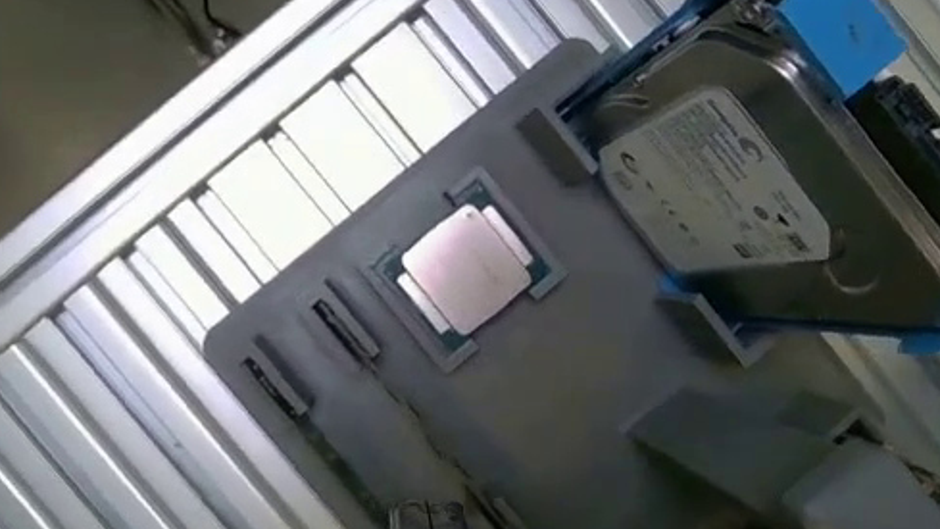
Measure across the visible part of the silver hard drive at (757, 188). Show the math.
True size ≈ 9.9 cm
Edge pixels: (654, 57), (866, 326)
Size in pixels = √((866 - 654)² + (326 - 57)²) = 342 px
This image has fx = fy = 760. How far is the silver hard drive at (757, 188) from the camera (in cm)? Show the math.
Depth = focal length × true size / size in pixels = 760 × 9.9 / 342 = 22.0 cm
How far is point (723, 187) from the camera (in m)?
0.23
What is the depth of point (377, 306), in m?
0.31
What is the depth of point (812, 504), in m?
0.18
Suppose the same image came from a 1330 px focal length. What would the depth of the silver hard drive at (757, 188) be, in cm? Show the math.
Depth = focal length × true size / size in pixels = 1330 × 9.9 / 342 = 38.5 cm
